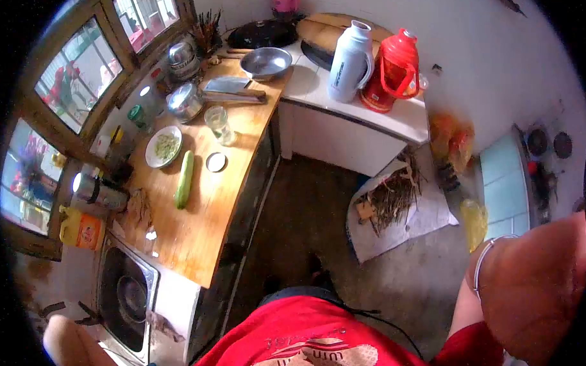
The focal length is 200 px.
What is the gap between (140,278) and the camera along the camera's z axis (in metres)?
0.488

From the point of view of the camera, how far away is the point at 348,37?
0.509 meters

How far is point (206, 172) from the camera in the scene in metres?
0.615

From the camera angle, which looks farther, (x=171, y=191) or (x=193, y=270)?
(x=171, y=191)

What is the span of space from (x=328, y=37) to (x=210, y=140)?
2.367ft

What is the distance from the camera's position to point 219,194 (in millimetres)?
592

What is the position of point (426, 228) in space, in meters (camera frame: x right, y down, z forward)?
(1.076, 0.363, 1.285)

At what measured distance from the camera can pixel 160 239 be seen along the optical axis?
1.735 ft

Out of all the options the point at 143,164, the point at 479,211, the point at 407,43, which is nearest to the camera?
the point at 407,43

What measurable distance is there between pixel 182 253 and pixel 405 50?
3.249ft

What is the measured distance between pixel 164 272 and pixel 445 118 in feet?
7.052

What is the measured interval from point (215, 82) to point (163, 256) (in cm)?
74.0

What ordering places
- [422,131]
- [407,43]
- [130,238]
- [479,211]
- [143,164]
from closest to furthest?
[407,43], [130,238], [143,164], [422,131], [479,211]

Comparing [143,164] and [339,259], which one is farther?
[339,259]

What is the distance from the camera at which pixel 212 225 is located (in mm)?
554

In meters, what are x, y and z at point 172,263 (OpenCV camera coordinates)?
(-0.388, 0.250, 0.502)

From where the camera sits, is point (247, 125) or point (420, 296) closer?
point (247, 125)

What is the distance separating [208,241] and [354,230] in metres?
1.011

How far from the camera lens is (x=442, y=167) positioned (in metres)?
1.389

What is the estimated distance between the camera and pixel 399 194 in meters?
1.320

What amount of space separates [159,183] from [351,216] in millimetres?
1142

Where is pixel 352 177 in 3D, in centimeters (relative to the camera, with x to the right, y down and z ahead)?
(42.2, -4.3, 134.2)

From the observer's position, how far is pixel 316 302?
0.389m
